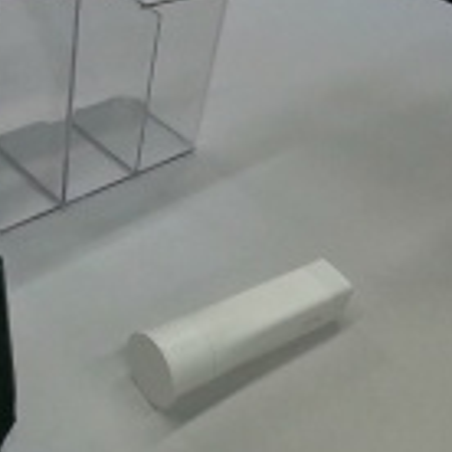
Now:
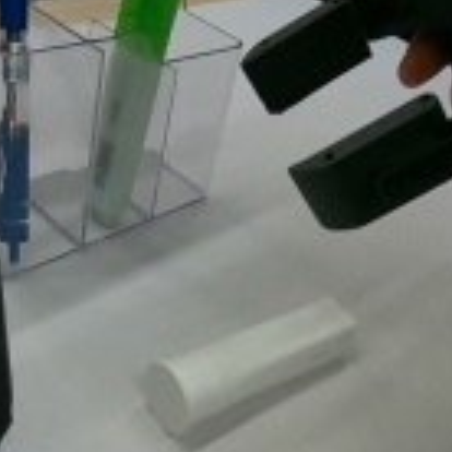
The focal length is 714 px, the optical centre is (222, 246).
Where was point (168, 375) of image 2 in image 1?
[152, 346]
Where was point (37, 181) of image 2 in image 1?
[10, 135]
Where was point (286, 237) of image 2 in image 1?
[279, 190]
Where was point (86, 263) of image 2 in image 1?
[67, 222]
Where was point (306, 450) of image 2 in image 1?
[298, 420]
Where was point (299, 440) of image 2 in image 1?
[291, 410]
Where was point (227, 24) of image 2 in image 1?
out of view
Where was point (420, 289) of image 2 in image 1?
[419, 247]
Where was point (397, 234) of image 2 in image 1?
[395, 187]
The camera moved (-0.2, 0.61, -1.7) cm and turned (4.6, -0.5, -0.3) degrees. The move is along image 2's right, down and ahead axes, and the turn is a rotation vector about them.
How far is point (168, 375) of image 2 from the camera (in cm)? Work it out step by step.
Same point in image 1: (152, 346)
Lens distortion: small
Corrected for the turn = (152, 346) rotated by (-4.6, 0.5, 0.3) degrees = (157, 405)
Parallax in y = 405 − 375 = 30 px
Pixels from centre = 405 − 246 = 159 px
Depth = (focal length × move down − pixels from centre × move ahead) ÷ parallax = (714 × 0.61 − 159 × (-1.7)) ÷ 30 = (435.54 − (-270.3)) ÷ 30 = 705.84 ÷ 30 = 23.5 cm
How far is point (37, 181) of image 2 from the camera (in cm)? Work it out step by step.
Same point in image 1: (10, 135)
Lens distortion: small
Corrected for the turn = (10, 135) rotated by (-4.6, 0.5, 0.3) degrees = (19, 192)
Parallax in x = 19 − 37 = -18 px
Pixels from centre = 19 − 222 = -203 px
Depth = (focal length × move right − pixels from centre × move ahead) ÷ parallax = (714 × (-0.2) − (-203) × (-1.7)) ÷ (-18) = (-142.8 − 345.1) ÷ (-18) = -487.9 ÷ (-18) = 27.1 cm
